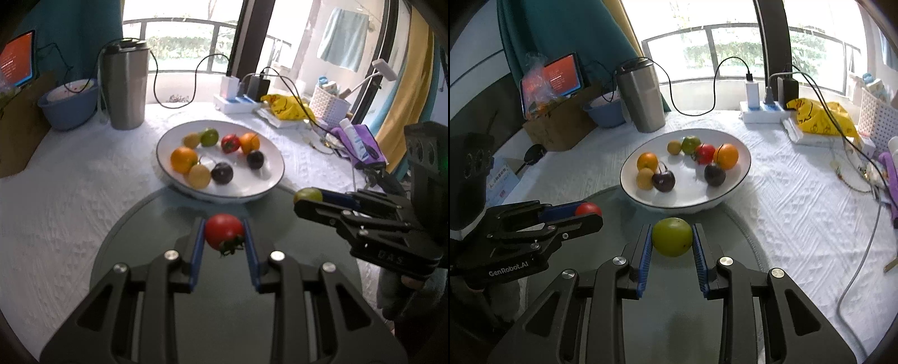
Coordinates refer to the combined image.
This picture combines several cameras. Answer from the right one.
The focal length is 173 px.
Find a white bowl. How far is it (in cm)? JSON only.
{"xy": [730, 193], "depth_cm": 16.7}
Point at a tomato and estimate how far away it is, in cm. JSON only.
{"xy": [587, 209], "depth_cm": 15.3}
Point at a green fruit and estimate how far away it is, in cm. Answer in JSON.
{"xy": [672, 236], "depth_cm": 10.7}
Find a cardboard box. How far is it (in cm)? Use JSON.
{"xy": [562, 126], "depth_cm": 39.4}
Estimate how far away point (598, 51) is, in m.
0.42
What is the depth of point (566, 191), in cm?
29.5
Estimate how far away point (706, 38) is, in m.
1.30
